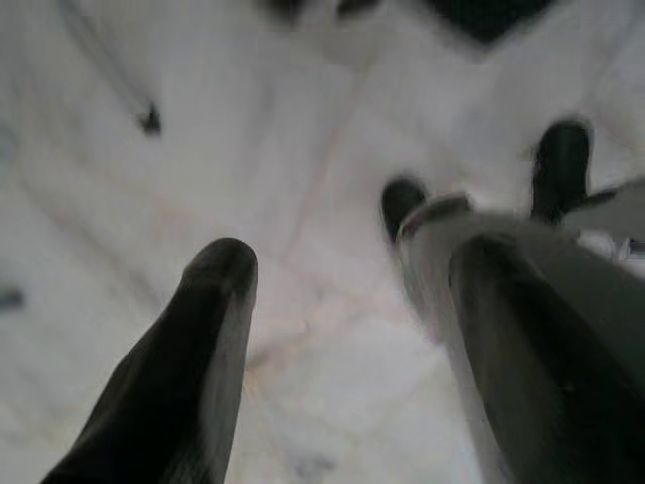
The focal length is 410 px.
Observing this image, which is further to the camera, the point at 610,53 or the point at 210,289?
the point at 610,53

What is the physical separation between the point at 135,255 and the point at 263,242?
0.636ft

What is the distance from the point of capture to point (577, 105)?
1.721 ft

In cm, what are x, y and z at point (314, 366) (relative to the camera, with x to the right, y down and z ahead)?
(-1.7, 19.6, 63.4)

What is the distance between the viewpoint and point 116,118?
1.743ft

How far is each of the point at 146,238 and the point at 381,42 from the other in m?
0.420

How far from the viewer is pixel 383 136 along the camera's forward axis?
539 mm

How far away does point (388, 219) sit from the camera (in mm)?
560

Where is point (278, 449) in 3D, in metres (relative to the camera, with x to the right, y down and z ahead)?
(-0.080, 0.351, 0.677)

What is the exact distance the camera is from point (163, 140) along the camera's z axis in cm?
54.2

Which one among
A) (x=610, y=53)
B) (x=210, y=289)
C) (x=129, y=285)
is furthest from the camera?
(x=129, y=285)

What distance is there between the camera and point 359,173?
1.815 feet

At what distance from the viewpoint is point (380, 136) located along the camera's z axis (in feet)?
1.769

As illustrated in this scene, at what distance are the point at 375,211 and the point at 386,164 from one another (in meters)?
0.066

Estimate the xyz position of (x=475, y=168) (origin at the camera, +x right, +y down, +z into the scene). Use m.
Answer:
(0.204, -0.100, 0.549)

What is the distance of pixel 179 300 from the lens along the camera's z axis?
69 millimetres

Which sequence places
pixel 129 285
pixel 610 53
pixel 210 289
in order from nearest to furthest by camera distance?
1. pixel 210 289
2. pixel 610 53
3. pixel 129 285

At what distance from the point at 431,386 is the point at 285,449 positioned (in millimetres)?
268

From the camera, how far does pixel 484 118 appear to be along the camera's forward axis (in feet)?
1.739

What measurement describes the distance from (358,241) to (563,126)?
0.311 meters

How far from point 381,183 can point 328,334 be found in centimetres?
24.3

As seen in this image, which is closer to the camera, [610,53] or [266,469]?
[610,53]

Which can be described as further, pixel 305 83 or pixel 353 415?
pixel 353 415
